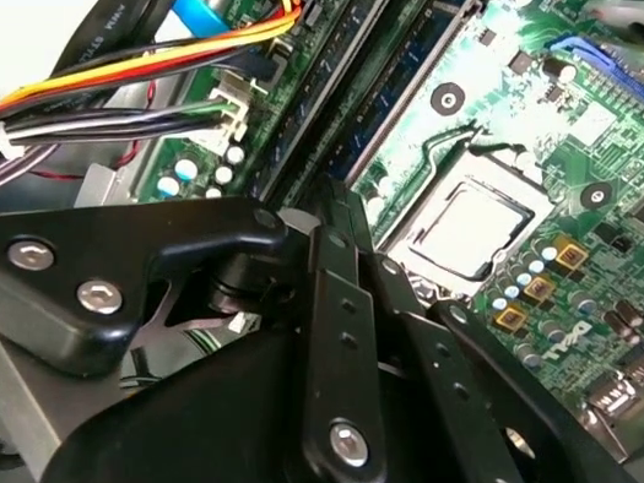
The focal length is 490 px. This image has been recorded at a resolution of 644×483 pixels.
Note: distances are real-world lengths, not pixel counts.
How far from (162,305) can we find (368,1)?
99 millimetres

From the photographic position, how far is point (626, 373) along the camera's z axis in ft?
0.793

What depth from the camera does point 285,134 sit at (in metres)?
0.159

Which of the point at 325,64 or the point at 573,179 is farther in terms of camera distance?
the point at 573,179

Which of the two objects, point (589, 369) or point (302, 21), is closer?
point (302, 21)

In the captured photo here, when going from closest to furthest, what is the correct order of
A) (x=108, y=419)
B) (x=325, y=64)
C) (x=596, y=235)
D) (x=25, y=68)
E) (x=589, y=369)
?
(x=108, y=419)
(x=325, y=64)
(x=25, y=68)
(x=596, y=235)
(x=589, y=369)

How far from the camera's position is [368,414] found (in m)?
0.073

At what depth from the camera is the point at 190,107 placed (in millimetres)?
132

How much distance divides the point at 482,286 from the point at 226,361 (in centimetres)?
15.3

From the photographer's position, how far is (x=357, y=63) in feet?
0.515

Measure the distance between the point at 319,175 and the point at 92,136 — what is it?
7.9 cm

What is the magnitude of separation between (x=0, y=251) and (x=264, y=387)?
0.045 meters

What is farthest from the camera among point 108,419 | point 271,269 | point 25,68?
point 25,68

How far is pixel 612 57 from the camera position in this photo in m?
0.150

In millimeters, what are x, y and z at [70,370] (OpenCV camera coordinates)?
(-37, 19, 70)

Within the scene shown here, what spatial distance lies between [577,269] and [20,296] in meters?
0.211

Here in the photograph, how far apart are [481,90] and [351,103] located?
0.150 feet

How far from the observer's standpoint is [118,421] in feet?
0.203

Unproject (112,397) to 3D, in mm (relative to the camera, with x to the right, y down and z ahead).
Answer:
(-31, 23, 70)

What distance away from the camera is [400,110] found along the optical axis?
0.166 metres

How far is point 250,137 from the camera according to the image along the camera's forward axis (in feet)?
0.540

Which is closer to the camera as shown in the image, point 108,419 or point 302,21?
point 108,419

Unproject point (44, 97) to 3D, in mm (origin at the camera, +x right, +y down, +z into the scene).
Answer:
(-66, -34, 112)
